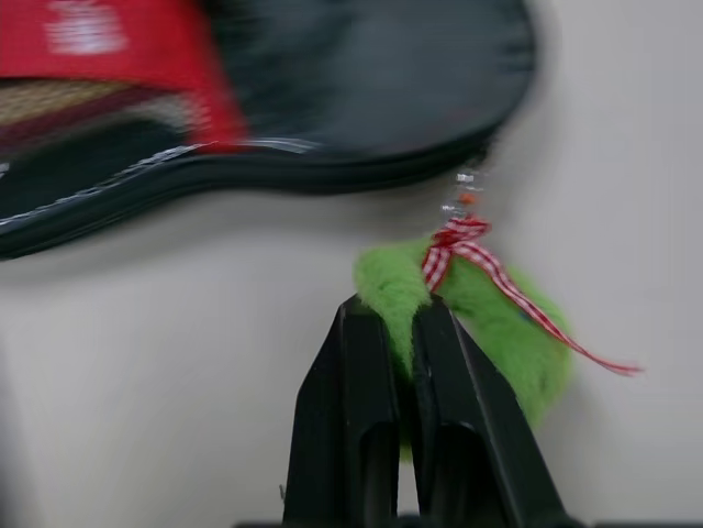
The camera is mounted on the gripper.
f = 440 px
Operator: How far away does the point at [513, 424] sit from the point where this was shot? Roughly is fine. Reply in plain English.
Robot: Looks like 6cm.
Operator: Ranking the fluffy green charm at [511, 331] and the point at [74, 210] by distance from the camera, which comes out farther? Reply in plain English.
Robot: That would be the point at [74, 210].
Operator: If you stretched a string from the fluffy green charm at [511, 331] straight to the point at [353, 394], how long would it be? Roughly is fine. Reply in plain English.
Robot: The distance is about 5cm.
Operator: If I drew a straight line from the point at [513, 424] to the point at [325, 389], how long would it be? Roughly is fine. Reply in plain English.
Robot: The distance is about 3cm.
Operator: How far apart are the point at [74, 210] and the point at [360, 349] in real space, point to point? Roughly is fine. Reply in plain English.
Robot: It comes to 13cm.
Operator: Find the distance between the point at [324, 403] and the point at [543, 468]. Roughly is fine. Reply in plain English.
Robot: approx 3cm
Operator: More than 3cm between the camera and the point at [324, 403]? Write 1 for yes and 0 for no.
Robot: 1
